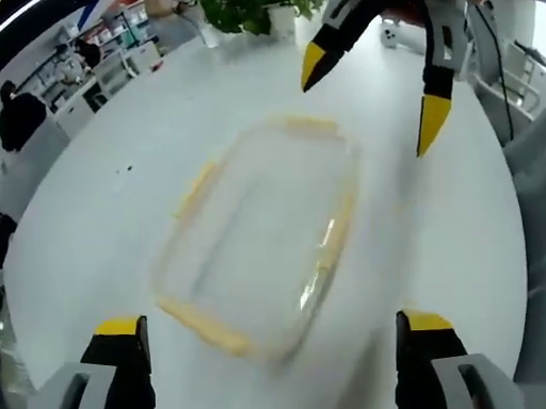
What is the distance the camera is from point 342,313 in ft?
0.529

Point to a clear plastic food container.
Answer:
(261, 234)

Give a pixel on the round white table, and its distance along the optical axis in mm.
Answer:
(96, 222), 284 mm

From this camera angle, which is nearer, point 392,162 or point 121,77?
point 392,162

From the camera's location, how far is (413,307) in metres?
0.148

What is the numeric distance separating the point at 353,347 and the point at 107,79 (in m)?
3.035

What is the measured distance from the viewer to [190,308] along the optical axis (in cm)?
18.6

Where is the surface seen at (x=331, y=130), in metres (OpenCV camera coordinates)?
(0.076, -0.098, 0.280)

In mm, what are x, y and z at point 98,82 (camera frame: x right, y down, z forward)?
(-1988, -1425, 1729)

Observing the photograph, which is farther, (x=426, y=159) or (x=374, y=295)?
(x=426, y=159)

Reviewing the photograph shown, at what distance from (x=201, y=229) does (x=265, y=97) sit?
25.4 centimetres

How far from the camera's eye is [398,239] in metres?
0.185

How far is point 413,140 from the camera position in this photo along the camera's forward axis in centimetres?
24.7

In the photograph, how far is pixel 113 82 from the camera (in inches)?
74.34

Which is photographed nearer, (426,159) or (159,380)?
(159,380)

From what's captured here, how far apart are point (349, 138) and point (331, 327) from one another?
21.7 centimetres

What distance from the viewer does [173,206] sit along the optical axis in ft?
0.857

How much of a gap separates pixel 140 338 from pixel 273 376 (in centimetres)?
12.1

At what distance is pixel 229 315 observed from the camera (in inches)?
6.98
